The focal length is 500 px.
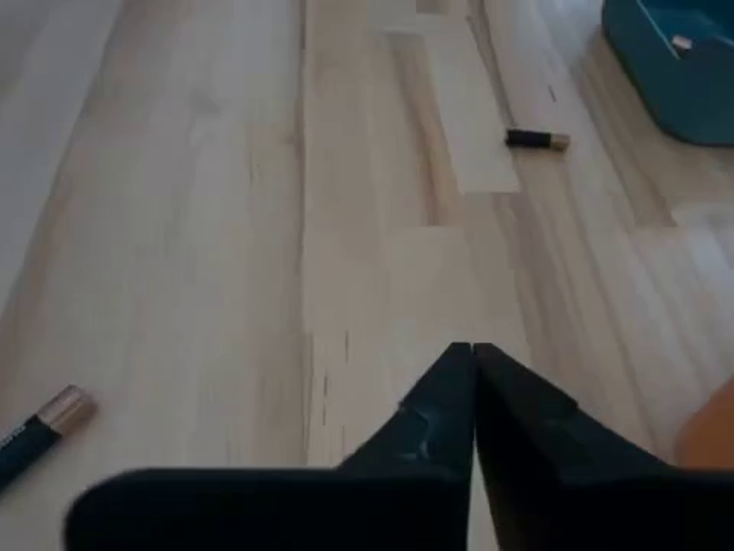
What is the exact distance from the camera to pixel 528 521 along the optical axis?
0.209 ft

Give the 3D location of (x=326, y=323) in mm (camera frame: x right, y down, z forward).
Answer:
(-19, 24, 250)

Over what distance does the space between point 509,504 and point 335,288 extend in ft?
0.641

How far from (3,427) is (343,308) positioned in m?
0.150

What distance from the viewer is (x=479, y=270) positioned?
27.1cm

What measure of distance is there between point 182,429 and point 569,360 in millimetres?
183

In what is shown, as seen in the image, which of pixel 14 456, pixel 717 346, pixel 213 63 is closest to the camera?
pixel 14 456

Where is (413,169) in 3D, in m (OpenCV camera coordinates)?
(0.030, -0.067, 0.314)

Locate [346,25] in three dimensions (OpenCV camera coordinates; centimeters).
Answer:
(-1.6, -20.1, 40.4)

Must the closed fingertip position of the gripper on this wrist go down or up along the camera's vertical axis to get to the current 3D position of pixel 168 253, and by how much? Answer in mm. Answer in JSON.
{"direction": "up", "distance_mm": 31}

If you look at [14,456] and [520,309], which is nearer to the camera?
[14,456]

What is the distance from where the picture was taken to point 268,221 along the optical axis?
11.27 inches

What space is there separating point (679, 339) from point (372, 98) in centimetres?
25.0

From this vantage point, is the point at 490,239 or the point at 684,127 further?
the point at 684,127

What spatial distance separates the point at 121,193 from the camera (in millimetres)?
295

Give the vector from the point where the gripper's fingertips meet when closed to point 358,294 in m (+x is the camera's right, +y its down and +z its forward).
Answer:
(-0.026, -0.009, 0.153)

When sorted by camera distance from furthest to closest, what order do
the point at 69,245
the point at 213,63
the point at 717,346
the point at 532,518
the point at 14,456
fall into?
the point at 213,63, the point at 69,245, the point at 717,346, the point at 14,456, the point at 532,518

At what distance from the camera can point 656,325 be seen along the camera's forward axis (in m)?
0.253

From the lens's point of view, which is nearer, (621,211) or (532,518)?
(532,518)

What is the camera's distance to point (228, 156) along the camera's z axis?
315mm

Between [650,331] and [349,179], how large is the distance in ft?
0.632

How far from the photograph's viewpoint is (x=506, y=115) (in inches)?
13.68

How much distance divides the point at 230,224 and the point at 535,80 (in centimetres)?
25.5

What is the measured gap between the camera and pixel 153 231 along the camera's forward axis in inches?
11.02

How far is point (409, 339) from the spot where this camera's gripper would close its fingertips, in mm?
140

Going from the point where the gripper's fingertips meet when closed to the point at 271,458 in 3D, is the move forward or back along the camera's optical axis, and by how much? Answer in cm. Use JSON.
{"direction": "forward", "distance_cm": 10.7}

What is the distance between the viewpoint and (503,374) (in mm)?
85
